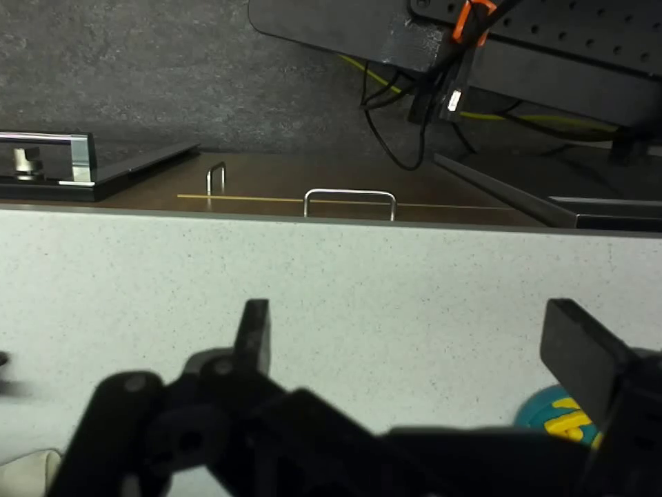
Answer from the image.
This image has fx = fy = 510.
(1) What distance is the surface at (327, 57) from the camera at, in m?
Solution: 1.30m.
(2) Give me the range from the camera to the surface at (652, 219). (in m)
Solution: 0.55m.
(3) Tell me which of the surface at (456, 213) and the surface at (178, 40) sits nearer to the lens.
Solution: The surface at (456, 213).
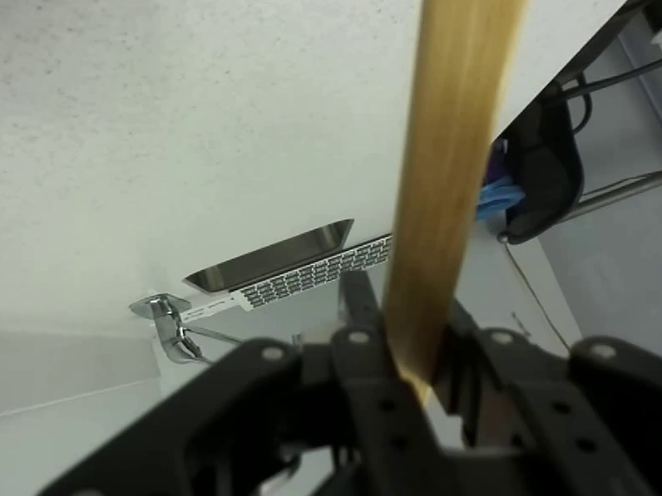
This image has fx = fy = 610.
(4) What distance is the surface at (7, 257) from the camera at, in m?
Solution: 0.46m.
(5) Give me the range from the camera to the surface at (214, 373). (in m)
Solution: 0.11m.
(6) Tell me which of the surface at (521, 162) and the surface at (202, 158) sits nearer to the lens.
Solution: The surface at (202, 158).
